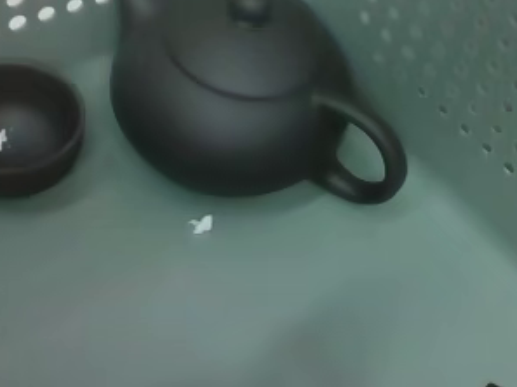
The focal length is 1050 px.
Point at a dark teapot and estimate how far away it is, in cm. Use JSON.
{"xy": [232, 89], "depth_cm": 33.1}
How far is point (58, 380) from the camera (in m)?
0.307
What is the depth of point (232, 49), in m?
0.335
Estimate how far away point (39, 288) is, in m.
0.324
